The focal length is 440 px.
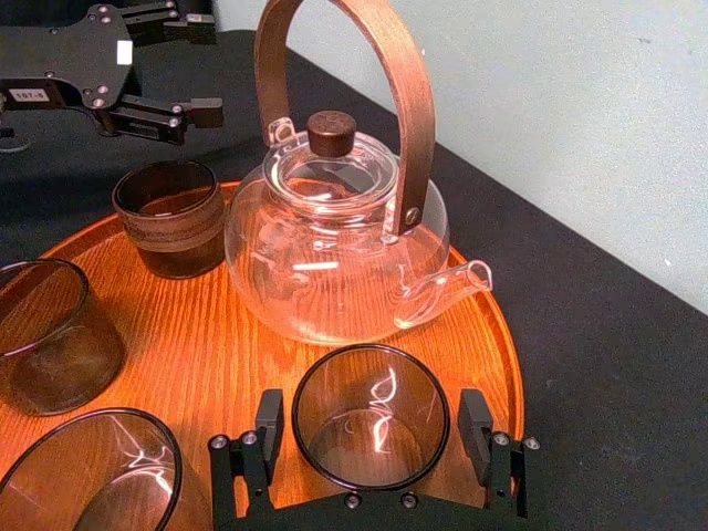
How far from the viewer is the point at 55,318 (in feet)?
0.89

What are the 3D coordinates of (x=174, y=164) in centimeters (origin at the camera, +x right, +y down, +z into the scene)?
(-13.5, -8.0, 32.0)

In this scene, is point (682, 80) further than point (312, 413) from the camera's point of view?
Yes

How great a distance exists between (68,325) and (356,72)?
460 millimetres

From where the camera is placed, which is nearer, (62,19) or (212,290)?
(212,290)

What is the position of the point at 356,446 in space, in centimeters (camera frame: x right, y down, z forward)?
(0.0, 9.1, 22.8)

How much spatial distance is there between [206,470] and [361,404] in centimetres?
8.5

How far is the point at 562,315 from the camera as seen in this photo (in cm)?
29.9

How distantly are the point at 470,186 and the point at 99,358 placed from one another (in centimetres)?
32.7

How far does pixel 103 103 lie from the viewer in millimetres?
253

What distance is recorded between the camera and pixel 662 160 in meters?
0.29

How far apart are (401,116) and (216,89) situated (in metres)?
0.46

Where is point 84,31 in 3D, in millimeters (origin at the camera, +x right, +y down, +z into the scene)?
(-172, -152, 273)

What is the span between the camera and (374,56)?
1.664ft

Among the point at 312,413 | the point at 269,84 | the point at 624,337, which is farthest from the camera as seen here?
the point at 624,337

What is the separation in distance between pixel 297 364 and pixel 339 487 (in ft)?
0.35

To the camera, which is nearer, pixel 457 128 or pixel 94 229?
pixel 94 229

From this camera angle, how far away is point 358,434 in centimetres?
23.1

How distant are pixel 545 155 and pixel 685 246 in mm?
125

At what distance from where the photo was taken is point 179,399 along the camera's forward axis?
0.814ft

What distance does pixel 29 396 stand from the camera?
0.725 ft

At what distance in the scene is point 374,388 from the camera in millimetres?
219

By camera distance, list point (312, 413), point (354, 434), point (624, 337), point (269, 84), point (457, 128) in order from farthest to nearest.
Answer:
point (457, 128)
point (624, 337)
point (269, 84)
point (354, 434)
point (312, 413)
